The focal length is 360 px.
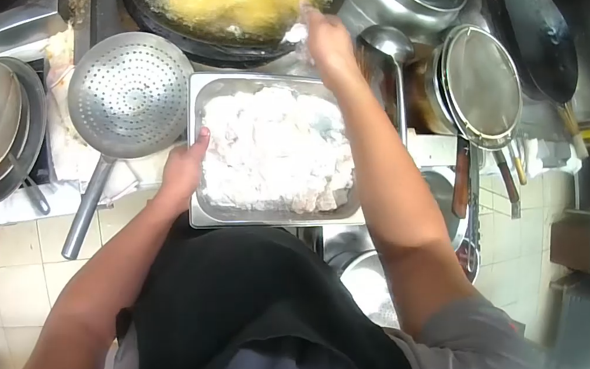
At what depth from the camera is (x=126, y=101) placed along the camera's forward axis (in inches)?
26.48

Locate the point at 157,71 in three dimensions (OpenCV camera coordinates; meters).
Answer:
(-0.273, -0.243, 0.682)

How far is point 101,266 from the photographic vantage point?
1.312 feet

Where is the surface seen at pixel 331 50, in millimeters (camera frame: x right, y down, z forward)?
(51, -169, 431)

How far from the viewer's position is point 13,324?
3.743 ft

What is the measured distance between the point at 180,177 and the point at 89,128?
10.50 inches

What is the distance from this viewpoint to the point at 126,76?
665 mm

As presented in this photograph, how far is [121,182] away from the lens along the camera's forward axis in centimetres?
63.7

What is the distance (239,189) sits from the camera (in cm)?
64.9

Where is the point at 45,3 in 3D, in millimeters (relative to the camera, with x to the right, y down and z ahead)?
(-494, -417, 556)

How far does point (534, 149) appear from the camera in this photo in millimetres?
927

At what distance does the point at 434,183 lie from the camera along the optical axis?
3.839ft

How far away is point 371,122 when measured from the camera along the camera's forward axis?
444mm
